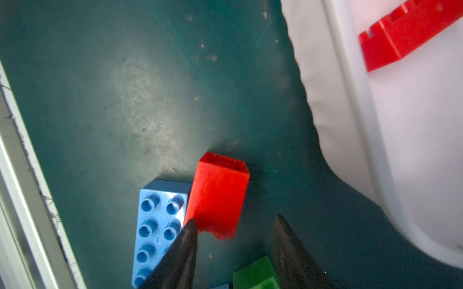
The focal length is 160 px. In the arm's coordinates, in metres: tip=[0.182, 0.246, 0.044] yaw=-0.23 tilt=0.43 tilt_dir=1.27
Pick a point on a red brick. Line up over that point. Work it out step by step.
Red brick: pixel (217, 195)
Spot straight below the gripper: (231, 223)
Gap right in the picture: about -0.008 m
Gap up in the picture: about 0.017 m
Picture right, in the arm's axes = (cos(yaw), sin(yaw)) = (cos(-0.23), sin(-0.23)) = (0.974, -0.228)
Picture up, in the arm's axes = (-sin(yaw), cos(yaw)) = (0.228, 0.974)
Move = gap right * picture right + gap up * picture up = -0.008 * (0.974, -0.228) + 0.017 * (0.228, 0.974) = (-0.004, 0.018) m
New position = tip + move = (0.182, 0.246) + (-0.004, 0.018) = (0.178, 0.264) m
Length of the move = sqrt((-0.004)^2 + 0.018^2) = 0.018 m
Already lined up (within 0.02 m)? 0.018 < 0.02, so yes
